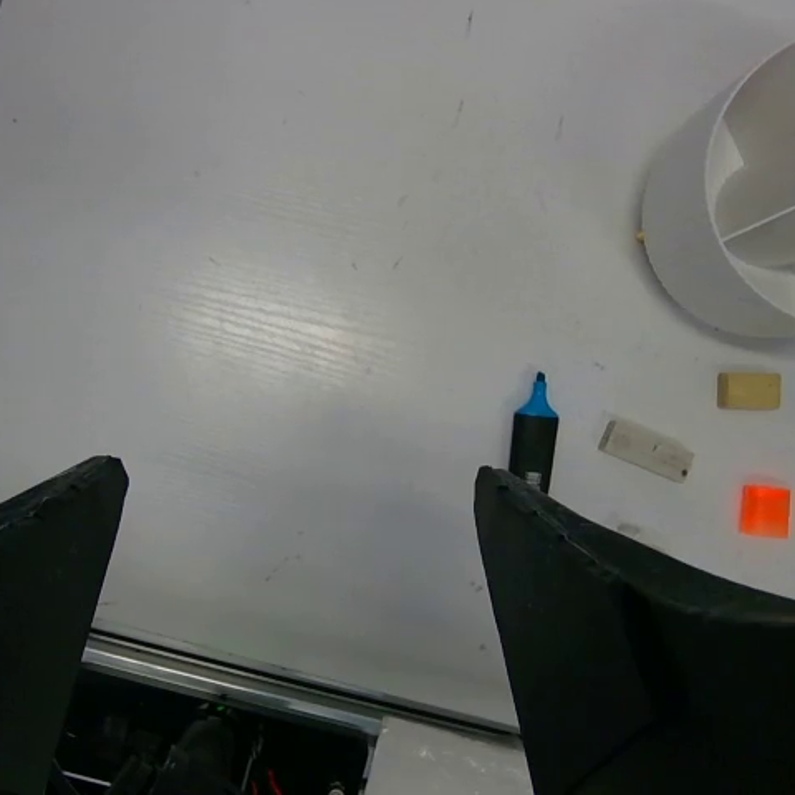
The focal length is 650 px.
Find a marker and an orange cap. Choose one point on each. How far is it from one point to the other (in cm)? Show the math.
Marker: at (537, 421), depth ≈ 39.9 cm
Orange cap: at (764, 504), depth ≈ 40.3 cm
Gap across the image ≈ 15.4 cm
Depth gap = 40.3 - 39.9 = 0.4 cm
Straight-line distance = √(gap across the image² + depth gap²) = √(15.4² + 0.4²) = 15.4 cm
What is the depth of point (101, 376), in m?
0.423
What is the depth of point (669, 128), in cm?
40.7
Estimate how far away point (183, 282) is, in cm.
42.0
